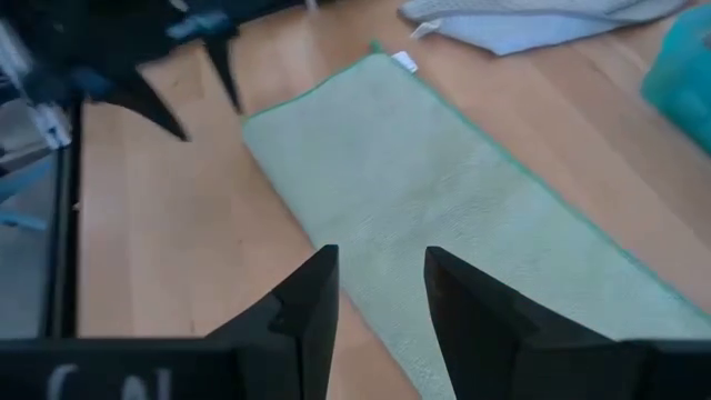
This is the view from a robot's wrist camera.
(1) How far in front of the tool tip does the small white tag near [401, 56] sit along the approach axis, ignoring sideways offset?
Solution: Roughly 329mm ahead of the tips.
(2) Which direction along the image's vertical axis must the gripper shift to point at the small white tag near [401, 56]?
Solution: Move the hand up.
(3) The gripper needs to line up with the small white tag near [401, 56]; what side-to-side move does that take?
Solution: Roughly 41mm to the right.
